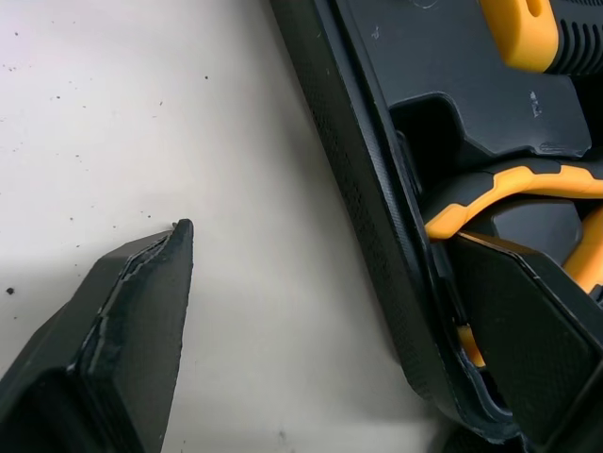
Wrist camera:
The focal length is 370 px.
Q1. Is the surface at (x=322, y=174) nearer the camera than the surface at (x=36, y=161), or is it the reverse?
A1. The surface at (x=36, y=161)

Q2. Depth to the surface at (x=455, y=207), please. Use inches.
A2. 3.7 in

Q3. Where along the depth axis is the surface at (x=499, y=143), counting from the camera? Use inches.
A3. 4.2 in

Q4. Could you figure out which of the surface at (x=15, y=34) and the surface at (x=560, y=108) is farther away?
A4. The surface at (x=560, y=108)

